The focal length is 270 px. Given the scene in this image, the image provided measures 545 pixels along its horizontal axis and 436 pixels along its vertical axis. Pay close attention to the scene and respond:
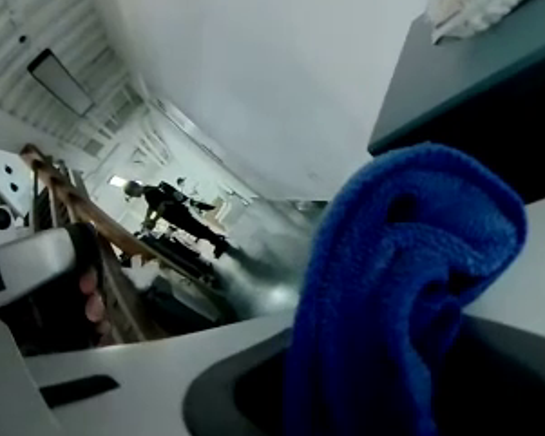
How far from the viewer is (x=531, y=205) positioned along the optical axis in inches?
3.36

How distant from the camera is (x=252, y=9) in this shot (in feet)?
2.43

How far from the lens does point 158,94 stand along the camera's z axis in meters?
2.78

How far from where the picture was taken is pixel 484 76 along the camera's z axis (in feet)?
0.20

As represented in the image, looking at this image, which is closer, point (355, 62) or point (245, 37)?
point (355, 62)

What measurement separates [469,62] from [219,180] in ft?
14.67

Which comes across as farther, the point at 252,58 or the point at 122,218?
the point at 122,218

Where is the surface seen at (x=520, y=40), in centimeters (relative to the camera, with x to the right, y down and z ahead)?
(7.7, -5.9, 5.2)

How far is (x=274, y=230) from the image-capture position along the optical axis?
3081mm

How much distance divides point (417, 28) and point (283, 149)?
151.0 centimetres

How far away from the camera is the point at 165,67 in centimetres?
183.7

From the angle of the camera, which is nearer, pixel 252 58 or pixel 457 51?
pixel 457 51

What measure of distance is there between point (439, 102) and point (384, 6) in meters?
0.56

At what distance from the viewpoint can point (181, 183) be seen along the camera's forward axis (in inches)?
173.60

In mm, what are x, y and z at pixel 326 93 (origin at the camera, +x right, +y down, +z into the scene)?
(168, -430, 866)

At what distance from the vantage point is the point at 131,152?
4.17 meters

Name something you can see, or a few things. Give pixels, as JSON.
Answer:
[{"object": "cloth", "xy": [401, 241]}]

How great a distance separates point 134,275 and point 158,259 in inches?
23.89
